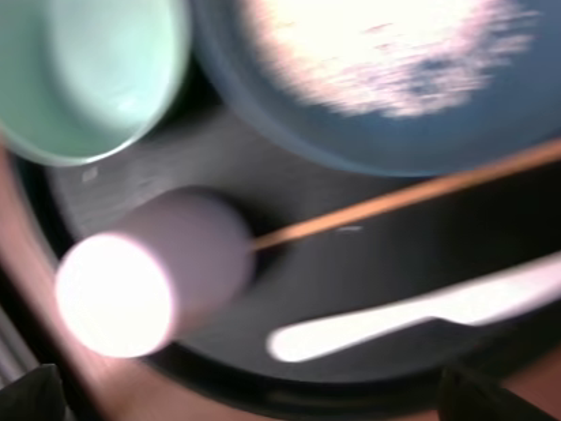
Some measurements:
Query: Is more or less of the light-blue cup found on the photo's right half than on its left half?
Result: less
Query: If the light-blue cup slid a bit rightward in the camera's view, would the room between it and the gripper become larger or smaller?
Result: smaller
